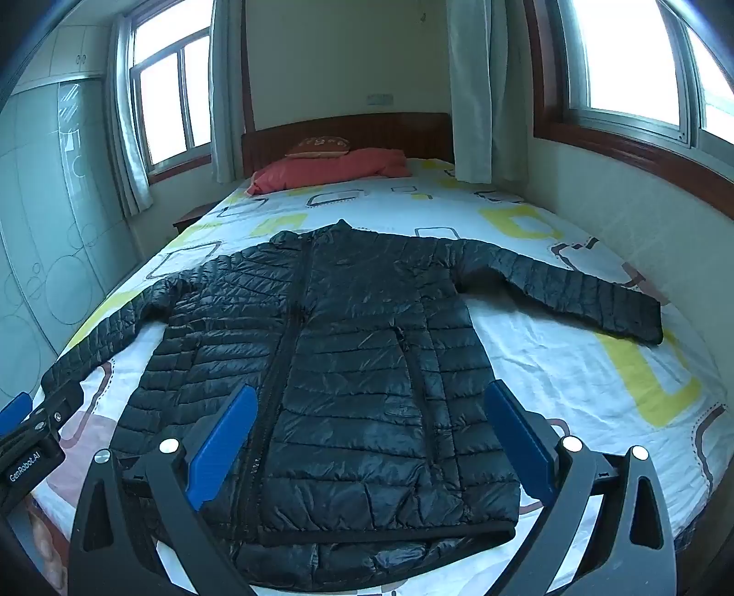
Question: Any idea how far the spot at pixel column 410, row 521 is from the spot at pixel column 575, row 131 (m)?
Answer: 1.044

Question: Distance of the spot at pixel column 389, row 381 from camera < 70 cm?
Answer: Yes.

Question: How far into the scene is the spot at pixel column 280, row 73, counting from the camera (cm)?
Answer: 142.8

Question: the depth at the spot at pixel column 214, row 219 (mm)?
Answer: 1085

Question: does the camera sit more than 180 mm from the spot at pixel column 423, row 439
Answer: Yes.

